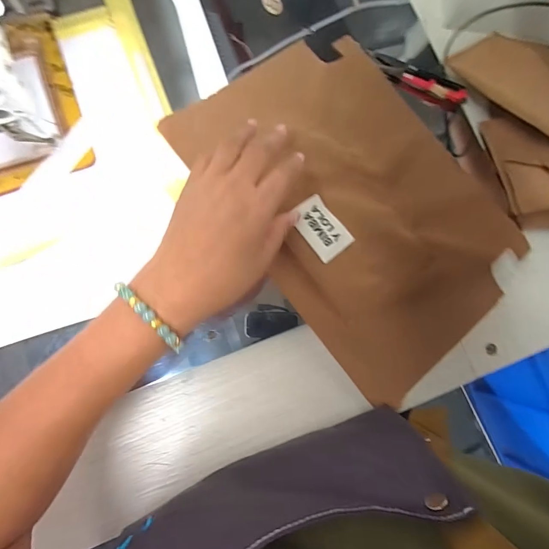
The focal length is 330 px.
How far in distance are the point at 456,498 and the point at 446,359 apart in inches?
6.61

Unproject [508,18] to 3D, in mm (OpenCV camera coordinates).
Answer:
(275, -300, 390)

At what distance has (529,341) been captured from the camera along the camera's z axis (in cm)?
33.8

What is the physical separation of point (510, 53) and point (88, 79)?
1.451 feet

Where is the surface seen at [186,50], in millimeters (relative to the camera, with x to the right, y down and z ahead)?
(-93, -236, 350)

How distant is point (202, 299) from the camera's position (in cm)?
21.8

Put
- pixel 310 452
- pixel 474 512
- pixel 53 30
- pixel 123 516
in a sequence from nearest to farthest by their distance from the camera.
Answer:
1. pixel 474 512
2. pixel 310 452
3. pixel 123 516
4. pixel 53 30

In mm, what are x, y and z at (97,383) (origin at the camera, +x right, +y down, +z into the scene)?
(-108, 66, 203)

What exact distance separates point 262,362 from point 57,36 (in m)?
0.384

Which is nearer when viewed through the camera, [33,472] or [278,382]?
[33,472]

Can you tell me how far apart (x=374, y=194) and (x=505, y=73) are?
0.200m

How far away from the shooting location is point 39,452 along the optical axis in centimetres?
19.7

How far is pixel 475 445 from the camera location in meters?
0.582

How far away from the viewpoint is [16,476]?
193 millimetres

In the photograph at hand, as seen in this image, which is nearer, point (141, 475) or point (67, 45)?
point (141, 475)

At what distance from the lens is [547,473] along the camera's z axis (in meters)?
0.477

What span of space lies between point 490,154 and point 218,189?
1.007 ft

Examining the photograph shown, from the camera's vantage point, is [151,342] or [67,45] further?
[67,45]

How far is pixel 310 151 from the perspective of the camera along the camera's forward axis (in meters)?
0.335

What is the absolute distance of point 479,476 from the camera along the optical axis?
0.207 meters

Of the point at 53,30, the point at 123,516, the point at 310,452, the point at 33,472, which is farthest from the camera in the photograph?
the point at 53,30

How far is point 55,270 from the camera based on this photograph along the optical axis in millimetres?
310

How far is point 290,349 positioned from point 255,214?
0.480 ft
